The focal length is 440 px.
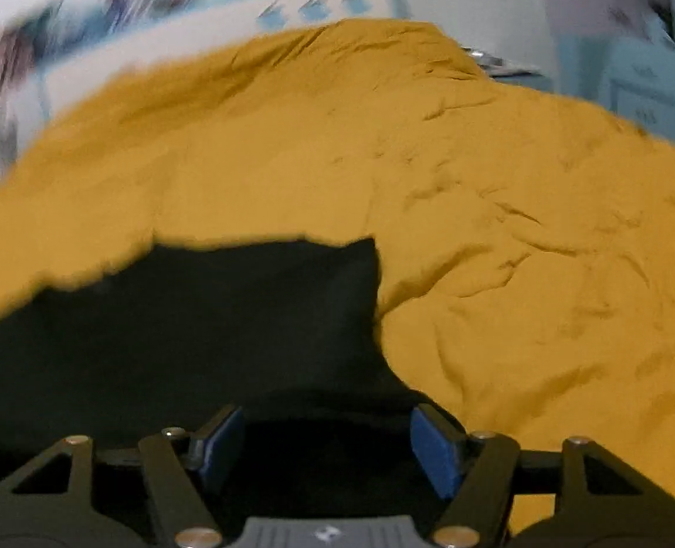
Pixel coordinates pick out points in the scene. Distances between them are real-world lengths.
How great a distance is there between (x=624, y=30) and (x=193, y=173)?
72.99 inches

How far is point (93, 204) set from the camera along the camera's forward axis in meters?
0.691

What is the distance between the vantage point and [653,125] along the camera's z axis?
1.358 meters

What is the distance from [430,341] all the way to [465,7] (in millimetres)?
1970

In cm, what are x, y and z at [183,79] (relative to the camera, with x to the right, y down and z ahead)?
(-52.6, -68.3, 136.1)

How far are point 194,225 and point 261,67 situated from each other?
117.0cm

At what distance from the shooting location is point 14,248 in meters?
0.614

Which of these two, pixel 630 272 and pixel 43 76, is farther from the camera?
pixel 43 76

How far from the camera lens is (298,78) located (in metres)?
1.333

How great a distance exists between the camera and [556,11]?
1.364 metres

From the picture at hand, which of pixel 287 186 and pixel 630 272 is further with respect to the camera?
pixel 287 186

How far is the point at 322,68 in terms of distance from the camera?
135.1 centimetres

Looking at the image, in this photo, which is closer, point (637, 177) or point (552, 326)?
point (552, 326)

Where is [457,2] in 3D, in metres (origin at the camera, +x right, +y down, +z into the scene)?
(0.537, -1.229, 1.663)

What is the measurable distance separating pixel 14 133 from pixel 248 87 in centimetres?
118.1

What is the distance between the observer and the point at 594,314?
22.9 centimetres

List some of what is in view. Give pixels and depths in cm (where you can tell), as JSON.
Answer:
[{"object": "black garment", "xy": [194, 324]}, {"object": "yellow bedspread", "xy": [539, 241], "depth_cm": 30.8}]

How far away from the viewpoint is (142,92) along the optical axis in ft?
4.459
